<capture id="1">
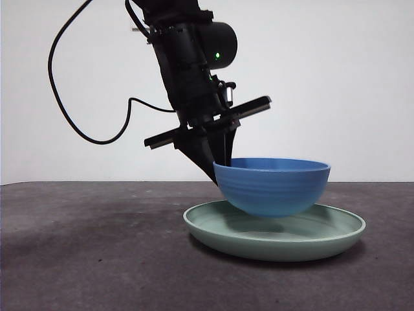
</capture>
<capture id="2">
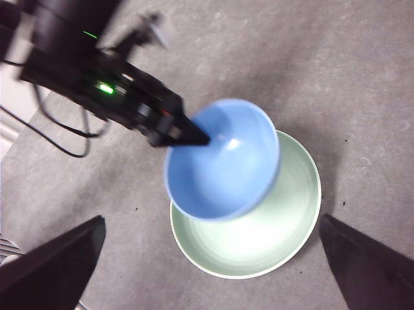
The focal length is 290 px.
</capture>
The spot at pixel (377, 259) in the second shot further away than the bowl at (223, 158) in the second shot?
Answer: No.
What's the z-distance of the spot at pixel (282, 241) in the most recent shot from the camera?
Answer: About 0.335 m.
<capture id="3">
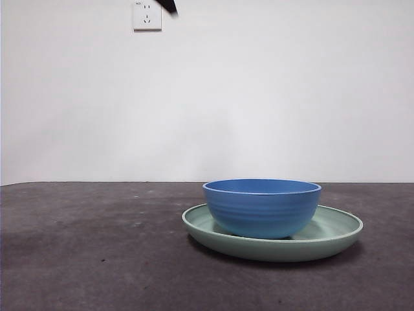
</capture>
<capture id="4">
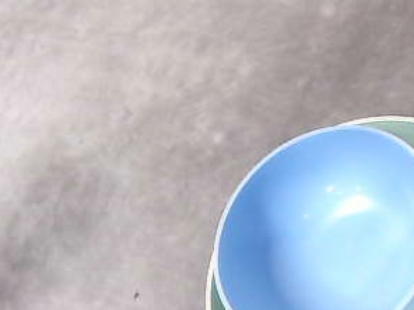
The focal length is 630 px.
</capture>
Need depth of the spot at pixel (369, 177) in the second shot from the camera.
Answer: About 0.334 m.
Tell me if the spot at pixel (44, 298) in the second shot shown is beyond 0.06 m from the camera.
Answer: Yes.
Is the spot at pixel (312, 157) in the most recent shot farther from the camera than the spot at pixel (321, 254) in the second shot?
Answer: Yes.
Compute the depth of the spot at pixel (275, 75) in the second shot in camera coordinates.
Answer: About 0.468 m.
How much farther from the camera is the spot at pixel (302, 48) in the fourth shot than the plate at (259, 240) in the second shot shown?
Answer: 0.157 m.
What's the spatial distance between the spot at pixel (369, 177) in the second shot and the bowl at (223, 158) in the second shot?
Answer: About 0.168 m.
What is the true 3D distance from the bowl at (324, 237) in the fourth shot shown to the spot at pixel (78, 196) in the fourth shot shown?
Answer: About 0.241 m.
